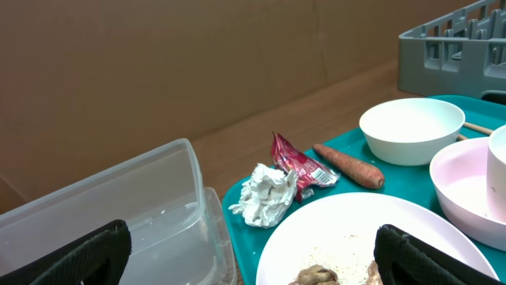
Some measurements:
how far forward must the claw go to be level with the plate at (350,214)
(Unit: inches) Roughly is fine.
6
For the plate at (350,214), what's the left/right correction for the gripper, in inches? Roughly is fine. Use signs: + is right.
+4
For alignment with the pale pink bowl at (459,161), is a left correction of the hand required?
Nope
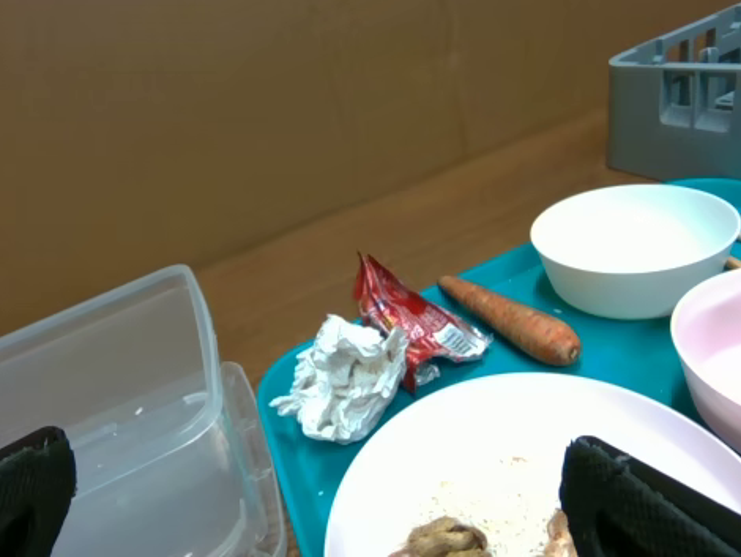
how far forward must the claw go to be level with the plate at (510,417)
(Unit: inches) Roughly is fine.
6
For the plate at (510,417), what's the left/right correction for the gripper, in inches? Roughly is fine. Positive means right.
+4
For alignment with the pale pink bowl at (730,311), is a left correction of the hand required?
Nope
